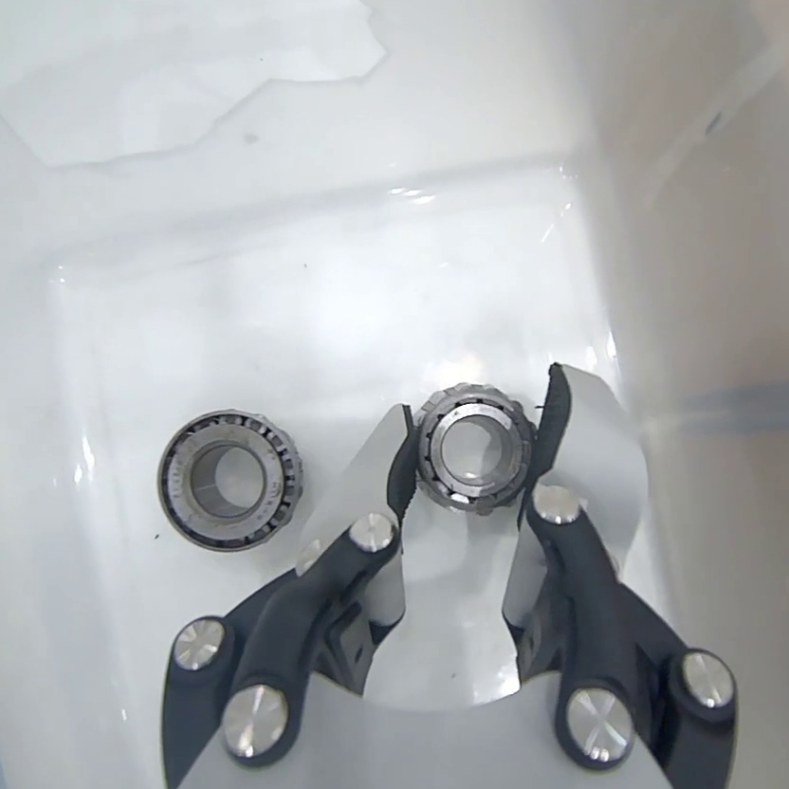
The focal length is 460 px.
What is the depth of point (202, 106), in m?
0.14
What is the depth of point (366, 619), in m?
0.09
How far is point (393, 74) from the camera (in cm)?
14.1
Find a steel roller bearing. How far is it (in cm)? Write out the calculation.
Location: (475, 461)
Endpoints: (464, 510), (482, 386)
Apparent span = √((482 - 464)² + (510 - 386)²) = 125 px
Actual span ≈ 3.3 cm
Distance from the camera = focal length × actual span / apparent span = 460 × 3.3 / 125 = 12.1 cm
